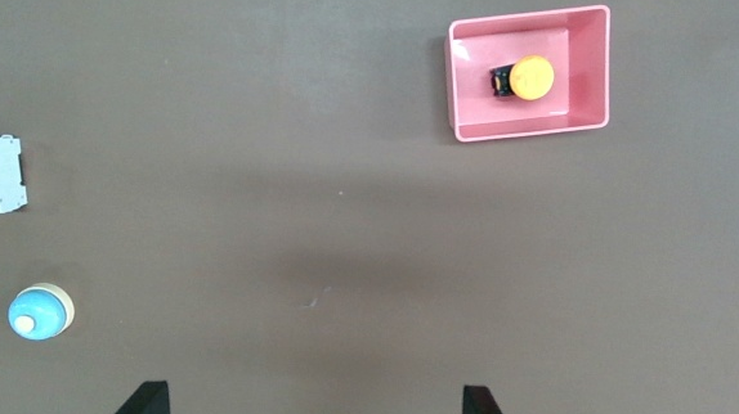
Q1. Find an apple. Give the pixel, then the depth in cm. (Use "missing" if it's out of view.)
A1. missing

